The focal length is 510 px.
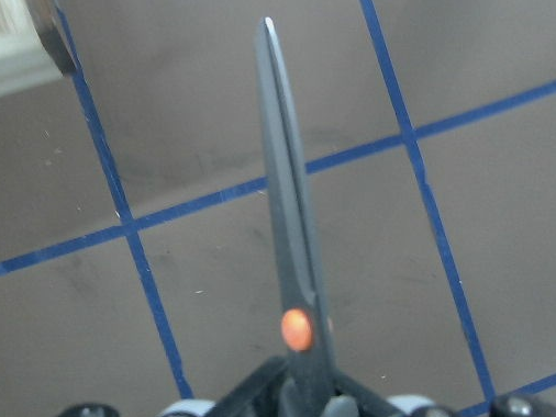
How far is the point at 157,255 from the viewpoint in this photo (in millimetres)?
402

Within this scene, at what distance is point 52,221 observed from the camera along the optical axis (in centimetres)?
39.0

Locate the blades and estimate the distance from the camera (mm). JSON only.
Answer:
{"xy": [290, 213], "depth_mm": 140}

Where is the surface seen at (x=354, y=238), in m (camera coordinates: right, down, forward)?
(0.062, 0.025, 0.421)

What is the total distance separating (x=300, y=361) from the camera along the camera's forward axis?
143 mm

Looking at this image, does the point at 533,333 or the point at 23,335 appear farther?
the point at 533,333

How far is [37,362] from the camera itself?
394 mm

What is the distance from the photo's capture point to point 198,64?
1.307 feet

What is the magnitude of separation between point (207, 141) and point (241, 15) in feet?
0.339

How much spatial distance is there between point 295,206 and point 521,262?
36.4 centimetres

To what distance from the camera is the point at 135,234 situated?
15.69 inches

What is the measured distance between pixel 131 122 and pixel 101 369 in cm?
19.7

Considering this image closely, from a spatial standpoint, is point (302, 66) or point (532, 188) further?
point (532, 188)

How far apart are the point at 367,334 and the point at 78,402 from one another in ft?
0.780

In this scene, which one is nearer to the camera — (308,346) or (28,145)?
(308,346)

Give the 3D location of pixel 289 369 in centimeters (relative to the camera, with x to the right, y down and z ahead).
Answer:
(0.3, 4.6, 14.7)

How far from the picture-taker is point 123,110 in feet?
1.288

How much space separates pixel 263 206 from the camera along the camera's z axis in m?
0.410
